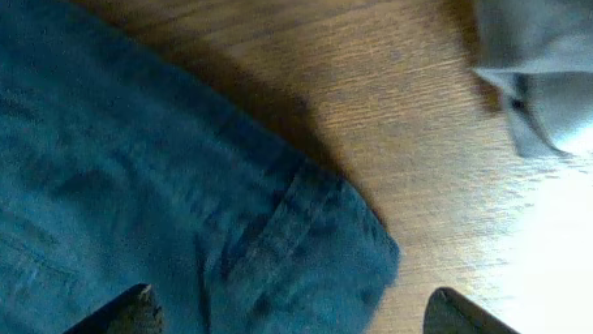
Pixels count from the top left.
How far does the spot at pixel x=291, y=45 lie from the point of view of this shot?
About 13.8 centimetres.

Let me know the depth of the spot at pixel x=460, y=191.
About 14.4 centimetres.

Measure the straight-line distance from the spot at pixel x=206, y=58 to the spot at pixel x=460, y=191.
About 9.8 centimetres.

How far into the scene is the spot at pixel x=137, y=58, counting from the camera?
About 14.5 centimetres.

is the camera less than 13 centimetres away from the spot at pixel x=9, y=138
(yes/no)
No.

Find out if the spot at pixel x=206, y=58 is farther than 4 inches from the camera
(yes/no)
Yes.

